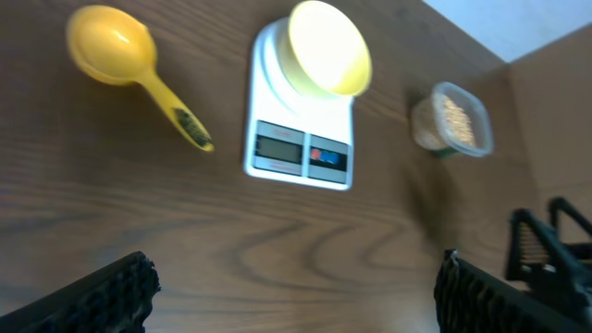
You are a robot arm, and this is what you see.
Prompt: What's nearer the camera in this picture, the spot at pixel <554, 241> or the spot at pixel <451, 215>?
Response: The spot at pixel <554, 241>

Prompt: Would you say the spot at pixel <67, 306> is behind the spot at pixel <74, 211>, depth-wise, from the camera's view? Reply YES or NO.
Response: NO

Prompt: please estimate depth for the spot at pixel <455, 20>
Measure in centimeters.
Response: 76.8 cm

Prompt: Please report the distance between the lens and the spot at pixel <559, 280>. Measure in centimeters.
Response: 28.5 cm

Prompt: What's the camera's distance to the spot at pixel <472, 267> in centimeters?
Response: 8.3 cm

